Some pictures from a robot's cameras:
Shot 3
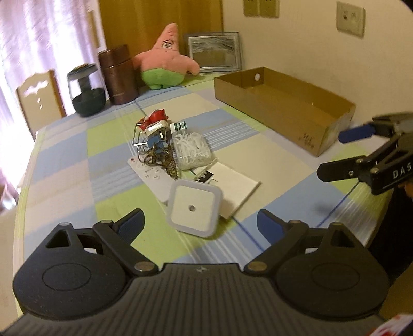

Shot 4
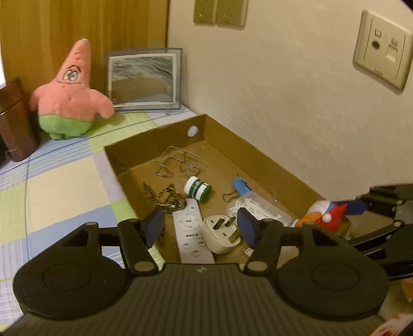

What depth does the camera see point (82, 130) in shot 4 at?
39.3 centimetres
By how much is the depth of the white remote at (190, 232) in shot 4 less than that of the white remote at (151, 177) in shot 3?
6.4 centimetres
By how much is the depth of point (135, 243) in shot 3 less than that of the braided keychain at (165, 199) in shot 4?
4.9 centimetres
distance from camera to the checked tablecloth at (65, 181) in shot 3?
32.7 centimetres
